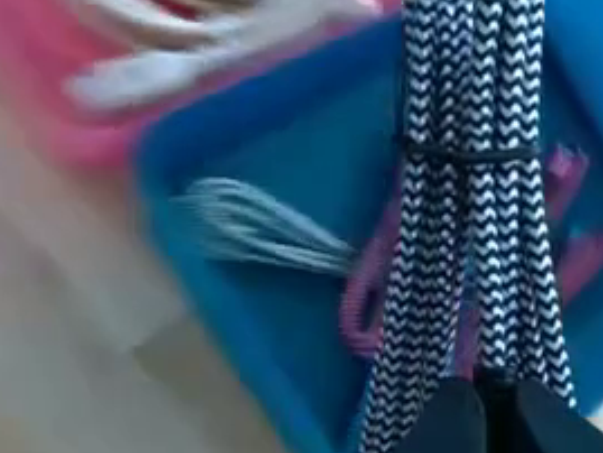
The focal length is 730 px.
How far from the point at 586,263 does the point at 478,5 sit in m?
0.297

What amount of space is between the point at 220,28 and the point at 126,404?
0.153m

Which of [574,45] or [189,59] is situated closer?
[189,59]

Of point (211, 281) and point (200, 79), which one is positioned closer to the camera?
point (211, 281)

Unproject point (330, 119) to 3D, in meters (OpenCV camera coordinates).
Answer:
(0.015, -0.051, 0.358)

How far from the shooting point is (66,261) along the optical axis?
0.303 m

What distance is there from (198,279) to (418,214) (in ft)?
0.560

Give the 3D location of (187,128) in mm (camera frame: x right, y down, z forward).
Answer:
(-40, -35, 280)

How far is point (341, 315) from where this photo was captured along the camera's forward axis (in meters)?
0.328

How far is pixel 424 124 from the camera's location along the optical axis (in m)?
0.104

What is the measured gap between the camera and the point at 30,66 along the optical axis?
32.0 centimetres

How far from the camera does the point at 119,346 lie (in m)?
0.300

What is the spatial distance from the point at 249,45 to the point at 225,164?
53 mm

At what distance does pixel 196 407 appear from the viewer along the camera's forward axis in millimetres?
303

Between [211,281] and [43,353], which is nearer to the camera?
[211,281]

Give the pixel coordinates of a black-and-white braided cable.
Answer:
(469, 146)

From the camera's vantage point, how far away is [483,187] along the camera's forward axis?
102 mm

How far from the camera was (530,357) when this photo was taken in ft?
0.335
